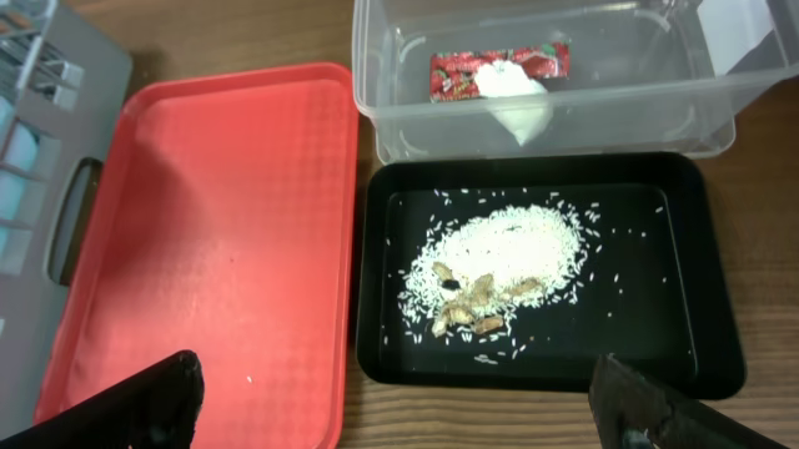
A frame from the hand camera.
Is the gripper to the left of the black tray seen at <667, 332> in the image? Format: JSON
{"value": true}
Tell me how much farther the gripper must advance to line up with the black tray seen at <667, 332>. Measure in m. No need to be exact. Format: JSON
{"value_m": 0.18}
